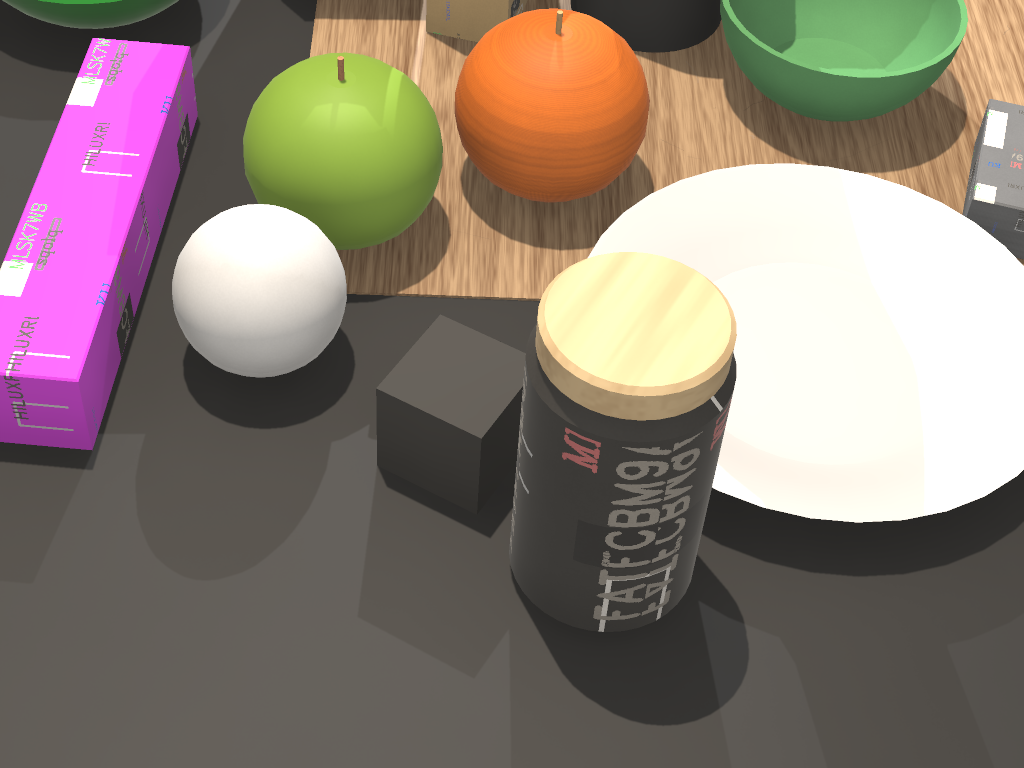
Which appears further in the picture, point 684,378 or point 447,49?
point 447,49

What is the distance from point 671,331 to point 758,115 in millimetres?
303

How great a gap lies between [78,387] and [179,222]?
13.4cm

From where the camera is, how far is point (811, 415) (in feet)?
2.162

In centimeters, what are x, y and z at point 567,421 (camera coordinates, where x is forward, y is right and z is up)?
(51.3, 1.7, -1.1)

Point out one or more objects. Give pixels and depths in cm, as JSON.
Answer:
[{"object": "plate", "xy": [850, 338], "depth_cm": 68.8}, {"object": "bowl", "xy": [845, 49], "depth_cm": 81.8}]

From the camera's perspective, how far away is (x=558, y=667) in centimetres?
58.3

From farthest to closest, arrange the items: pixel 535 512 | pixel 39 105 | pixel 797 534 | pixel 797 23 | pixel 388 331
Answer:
pixel 797 23, pixel 39 105, pixel 388 331, pixel 797 534, pixel 535 512

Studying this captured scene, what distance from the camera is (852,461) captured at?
2.114 ft

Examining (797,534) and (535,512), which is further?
(797,534)

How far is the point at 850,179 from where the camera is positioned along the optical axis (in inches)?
28.60

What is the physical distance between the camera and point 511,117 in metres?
0.687

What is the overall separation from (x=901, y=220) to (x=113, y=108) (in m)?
0.336

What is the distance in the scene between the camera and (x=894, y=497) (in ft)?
2.024

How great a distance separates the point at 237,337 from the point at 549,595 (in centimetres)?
15.1

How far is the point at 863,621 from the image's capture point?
60.2 cm

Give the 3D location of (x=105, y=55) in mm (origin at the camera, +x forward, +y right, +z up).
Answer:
(731, -176, 142)

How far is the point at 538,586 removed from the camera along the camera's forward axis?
1.913 feet
